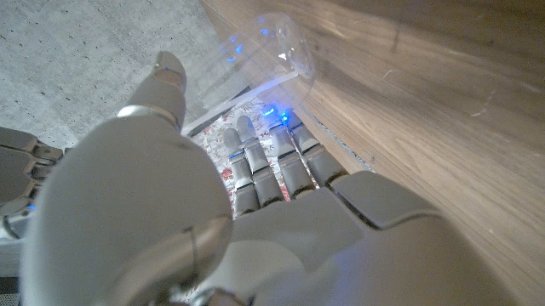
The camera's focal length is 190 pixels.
**Question:** Between the spot at (173, 27) and the spot at (334, 144), which is nearer the lens?
**Answer:** the spot at (334, 144)

**Question:** Between the spot at (442, 70) and the spot at (48, 35), which is nearer the lens?
**Answer:** the spot at (442, 70)

**Question:** Need depth of the spot at (114, 67) from the camera.
**Answer:** approximately 0.669 metres

**Question:** What is the distance between the spot at (192, 21) and the spot at (130, 21), measured point to point?
**Answer:** approximately 0.194 metres

**Question:** Guess how far the spot at (130, 21) is from the lens.
**Answer:** approximately 0.615 metres

**Question:** Estimate the real-world distance between the spot at (173, 27) and the spot at (48, 35).
**Answer:** approximately 0.336 metres

